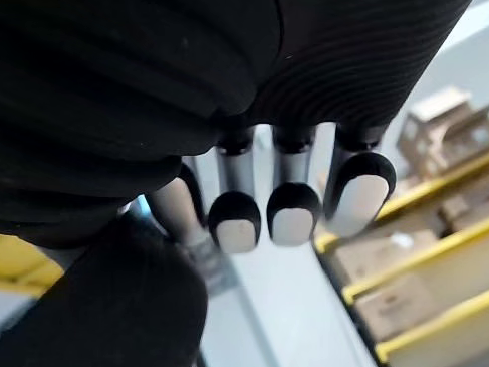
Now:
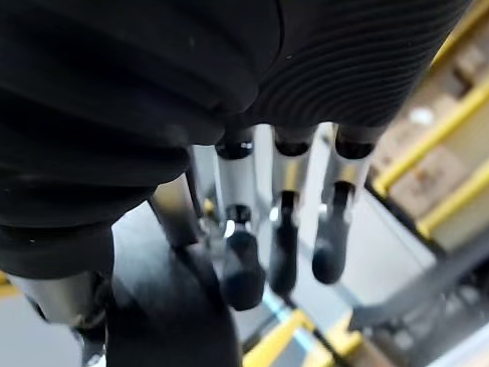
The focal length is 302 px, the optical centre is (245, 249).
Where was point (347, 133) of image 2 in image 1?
on the gripper
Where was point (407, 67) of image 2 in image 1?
on the gripper
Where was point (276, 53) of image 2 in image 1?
on the gripper
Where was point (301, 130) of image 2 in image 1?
on the gripper
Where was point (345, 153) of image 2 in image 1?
on the gripper
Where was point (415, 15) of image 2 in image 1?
on the gripper
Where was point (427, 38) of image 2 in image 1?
on the gripper
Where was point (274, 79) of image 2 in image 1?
on the gripper
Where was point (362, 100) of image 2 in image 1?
on the gripper
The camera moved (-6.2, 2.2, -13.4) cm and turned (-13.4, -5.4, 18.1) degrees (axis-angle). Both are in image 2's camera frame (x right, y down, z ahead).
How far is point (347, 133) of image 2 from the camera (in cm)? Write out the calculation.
Match in image 1: it moves with the camera, so can't triangulate
Depth by eye ≈ 10.1 cm
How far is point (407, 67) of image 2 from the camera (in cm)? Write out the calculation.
Match in image 1: it moves with the camera, so can't triangulate
Depth by eye ≈ 7.2 cm
